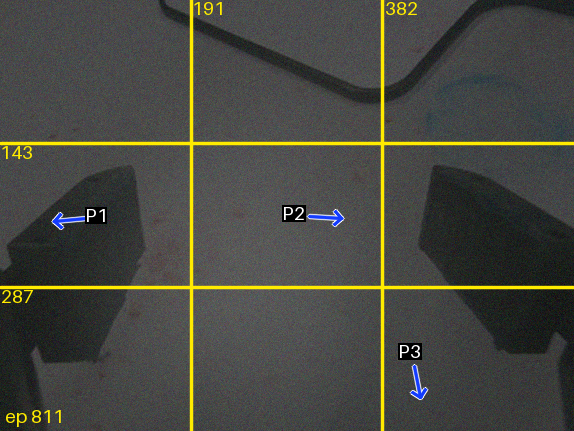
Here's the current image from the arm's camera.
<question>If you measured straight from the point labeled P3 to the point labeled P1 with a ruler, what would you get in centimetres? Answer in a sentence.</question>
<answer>distance from the point labeled P3 to the point labeled P1 is roughly 10.2 cm</answer>
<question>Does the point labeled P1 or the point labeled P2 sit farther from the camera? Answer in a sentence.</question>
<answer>Checking the point labeled P1 against the point labeled P2, the farther from the camera turns out to be the point labeled P2.</answer>
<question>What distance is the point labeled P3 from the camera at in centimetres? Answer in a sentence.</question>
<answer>The estimated depth of the point labeled P3 from the camera is 10.9 cm.</answer>
